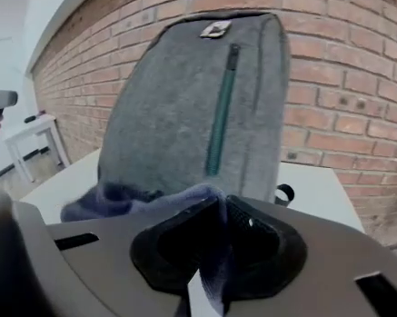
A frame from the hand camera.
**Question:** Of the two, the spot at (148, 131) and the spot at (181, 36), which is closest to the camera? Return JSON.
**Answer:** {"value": "spot at (148, 131)"}

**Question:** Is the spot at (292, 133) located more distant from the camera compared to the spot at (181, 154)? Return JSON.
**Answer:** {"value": true}

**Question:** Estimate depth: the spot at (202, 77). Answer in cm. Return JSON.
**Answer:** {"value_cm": 14.2}

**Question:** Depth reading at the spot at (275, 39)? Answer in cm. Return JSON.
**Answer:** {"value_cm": 13.4}

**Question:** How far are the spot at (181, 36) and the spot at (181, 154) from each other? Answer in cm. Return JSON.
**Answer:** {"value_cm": 22.9}

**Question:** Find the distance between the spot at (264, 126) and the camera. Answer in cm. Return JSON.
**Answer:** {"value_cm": 13.7}

